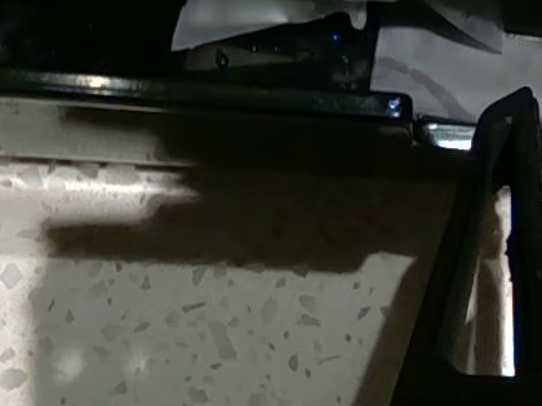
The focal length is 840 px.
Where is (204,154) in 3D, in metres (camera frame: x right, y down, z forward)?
(-0.011, -0.009, 0.158)

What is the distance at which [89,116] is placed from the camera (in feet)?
0.43

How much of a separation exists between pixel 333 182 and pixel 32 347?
0.06 m

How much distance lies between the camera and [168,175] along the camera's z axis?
17.9 centimetres

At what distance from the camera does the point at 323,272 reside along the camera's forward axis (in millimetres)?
172

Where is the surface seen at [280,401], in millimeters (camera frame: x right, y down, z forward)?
(3, 38, 168)

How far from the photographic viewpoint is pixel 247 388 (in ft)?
0.56

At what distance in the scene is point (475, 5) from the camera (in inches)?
5.67

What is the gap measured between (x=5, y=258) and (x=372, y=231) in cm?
7.1

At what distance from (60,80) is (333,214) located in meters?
0.07

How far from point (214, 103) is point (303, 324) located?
0.204 ft

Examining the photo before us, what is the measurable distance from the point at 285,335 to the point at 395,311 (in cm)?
2.2

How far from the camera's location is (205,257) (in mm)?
175

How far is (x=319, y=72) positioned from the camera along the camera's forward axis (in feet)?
0.54

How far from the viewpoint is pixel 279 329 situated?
0.560 feet

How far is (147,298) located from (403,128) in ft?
0.24

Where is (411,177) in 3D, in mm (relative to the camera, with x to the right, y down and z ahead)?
(27, -5, 162)

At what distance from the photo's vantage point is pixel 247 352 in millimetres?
171
